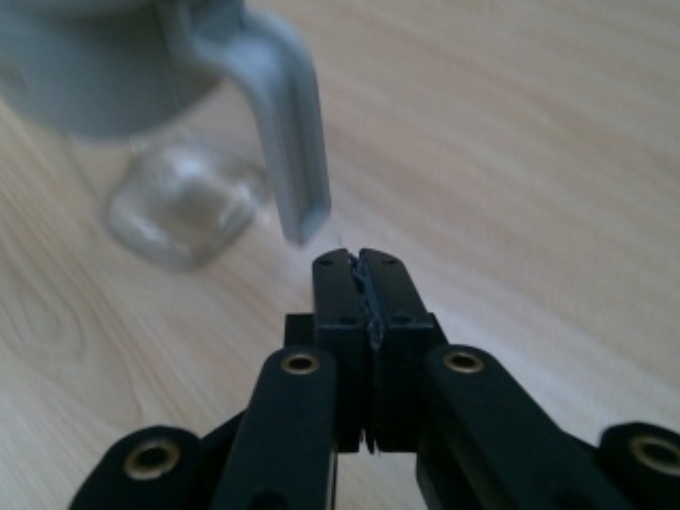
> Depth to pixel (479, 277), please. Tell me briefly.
Roughly 19 cm from the viewpoint.
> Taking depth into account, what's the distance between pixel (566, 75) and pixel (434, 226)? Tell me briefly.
Straight line: 14 cm.
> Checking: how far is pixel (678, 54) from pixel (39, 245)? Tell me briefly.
35 cm or so.
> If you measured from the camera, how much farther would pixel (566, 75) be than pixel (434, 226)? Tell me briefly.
Estimated 6 cm.
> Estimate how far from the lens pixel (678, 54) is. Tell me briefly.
Roughly 27 cm.
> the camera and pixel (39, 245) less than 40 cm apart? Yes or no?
yes
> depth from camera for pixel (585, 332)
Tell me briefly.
I'd estimate 17 cm.
